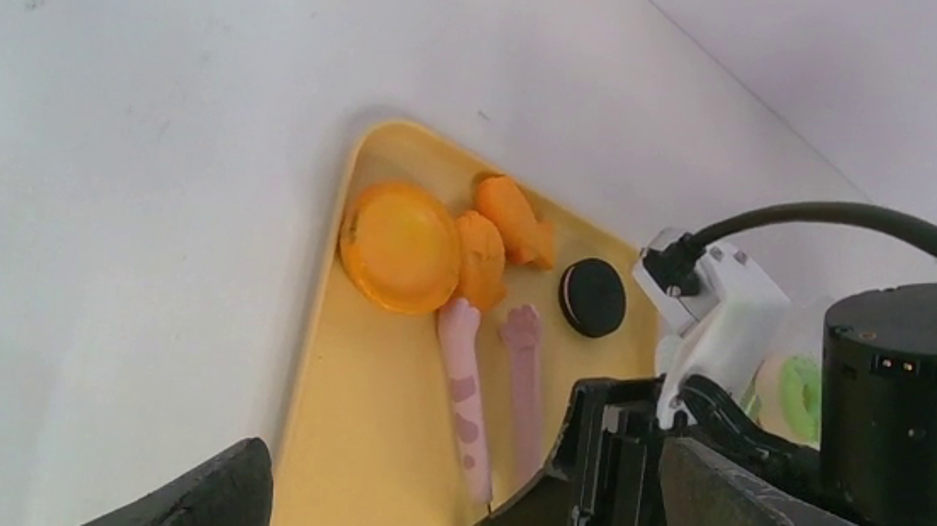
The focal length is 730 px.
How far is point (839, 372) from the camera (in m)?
0.197
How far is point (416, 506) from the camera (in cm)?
35.0
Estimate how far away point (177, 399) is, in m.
0.292
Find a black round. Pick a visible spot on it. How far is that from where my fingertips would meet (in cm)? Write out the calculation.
Where the fingertips would meet: pixel (466, 455), depth ≈ 14.9 cm
Black round: pixel (589, 296), depth ≈ 42.7 cm
Forward = object depth - fingertip depth = 42.7 - 14.9 = 27.8 cm
Right of the fingertips ≈ 6.9 cm
Down from the fingertips ≈ -6.0 cm
Distance = √(forward² + right² + down²) = √(27.8² + 6.9² + (-6.0)²) = 29.3 cm
